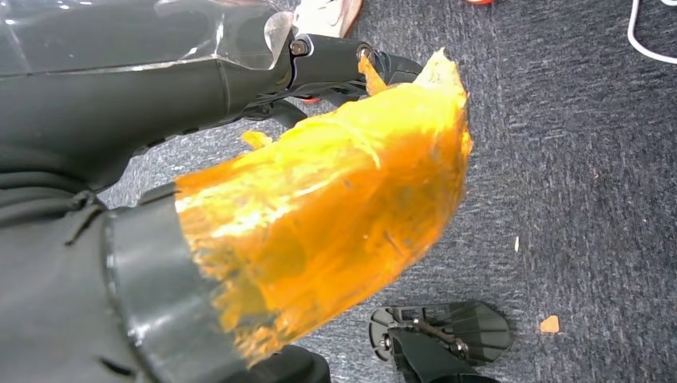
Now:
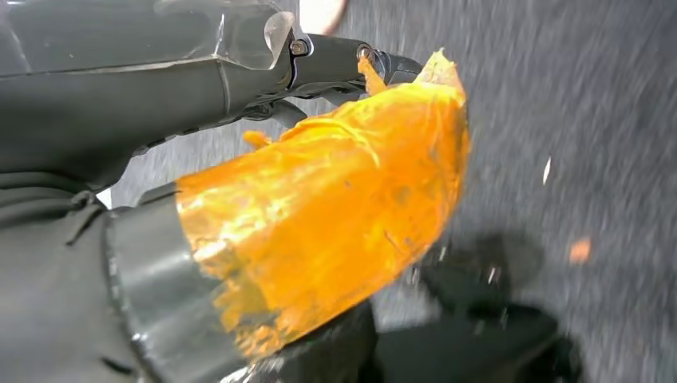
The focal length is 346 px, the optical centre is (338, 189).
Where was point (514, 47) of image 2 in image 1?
[486, 129]
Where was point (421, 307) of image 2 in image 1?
[394, 378]
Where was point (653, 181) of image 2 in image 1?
[613, 261]
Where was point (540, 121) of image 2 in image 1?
[510, 197]
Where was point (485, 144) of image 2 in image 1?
[460, 215]
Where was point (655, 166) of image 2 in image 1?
[614, 247]
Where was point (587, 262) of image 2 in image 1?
[556, 338]
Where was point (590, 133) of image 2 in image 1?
[555, 212]
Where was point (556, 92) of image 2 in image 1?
[523, 172]
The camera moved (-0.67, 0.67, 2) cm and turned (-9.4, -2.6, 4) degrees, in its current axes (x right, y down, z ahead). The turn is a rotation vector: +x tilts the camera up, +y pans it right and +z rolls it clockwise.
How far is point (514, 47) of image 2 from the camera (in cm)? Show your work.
In image 1: (486, 129)
Lens distortion: small
With the camera's turn undone = (486, 129) rotated by (9.4, 2.6, -4) degrees = (505, 55)
Disparity in x = 505 - 514 = -9 px, too small to triangulate
Depth ~ 60.9 cm
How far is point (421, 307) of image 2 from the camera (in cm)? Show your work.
In image 1: (394, 378)
Lens distortion: small
With the camera's turn undone = (394, 378) rotated by (9.4, 2.6, -4) degrees = (416, 307)
Disparity in x = 416 - 421 = -5 px, too small to triangulate
Depth ~ 71.9 cm
